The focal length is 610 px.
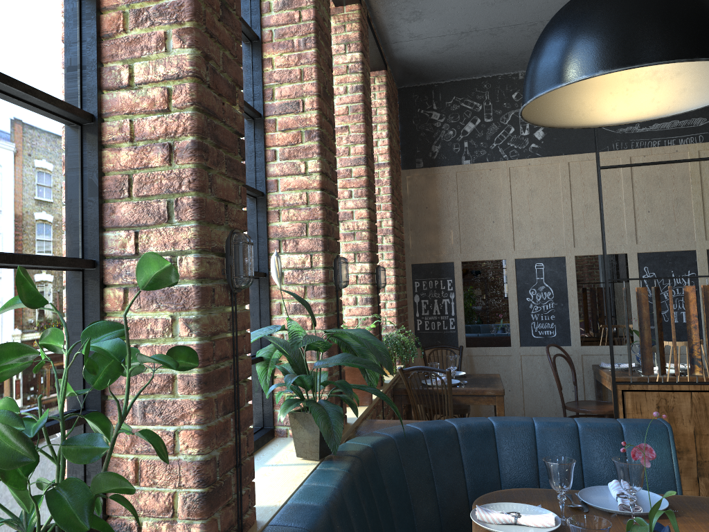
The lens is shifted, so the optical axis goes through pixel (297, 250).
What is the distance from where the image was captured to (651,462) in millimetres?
2453

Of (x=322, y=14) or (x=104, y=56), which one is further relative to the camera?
(x=322, y=14)

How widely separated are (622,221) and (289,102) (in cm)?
379

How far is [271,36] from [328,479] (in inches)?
71.5

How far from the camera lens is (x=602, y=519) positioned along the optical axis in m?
1.45

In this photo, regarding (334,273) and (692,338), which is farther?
(692,338)

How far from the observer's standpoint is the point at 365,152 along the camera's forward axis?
12.3 ft

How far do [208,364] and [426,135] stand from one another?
4.71m

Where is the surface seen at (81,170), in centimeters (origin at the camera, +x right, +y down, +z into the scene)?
(-50, -19, 143)

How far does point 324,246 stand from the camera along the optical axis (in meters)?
2.53

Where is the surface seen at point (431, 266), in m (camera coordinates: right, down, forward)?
(1.23, 0.15, 5.57)

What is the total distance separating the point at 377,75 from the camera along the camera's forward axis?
5001 millimetres

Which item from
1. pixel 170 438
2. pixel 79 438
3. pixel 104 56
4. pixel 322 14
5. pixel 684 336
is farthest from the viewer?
pixel 684 336

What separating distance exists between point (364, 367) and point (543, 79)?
1.06 metres

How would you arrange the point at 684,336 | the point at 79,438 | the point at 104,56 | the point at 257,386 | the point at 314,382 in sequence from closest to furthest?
the point at 79,438
the point at 104,56
the point at 314,382
the point at 257,386
the point at 684,336

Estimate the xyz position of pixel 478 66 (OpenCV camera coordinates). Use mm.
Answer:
(1578, -1598, 5298)

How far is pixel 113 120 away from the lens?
145 centimetres

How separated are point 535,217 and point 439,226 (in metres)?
0.82

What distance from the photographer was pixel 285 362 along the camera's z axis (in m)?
2.56

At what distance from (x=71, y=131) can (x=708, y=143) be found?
534 centimetres

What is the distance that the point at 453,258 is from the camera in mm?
5509

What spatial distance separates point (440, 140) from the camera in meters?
5.62

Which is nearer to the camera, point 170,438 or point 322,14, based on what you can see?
point 170,438
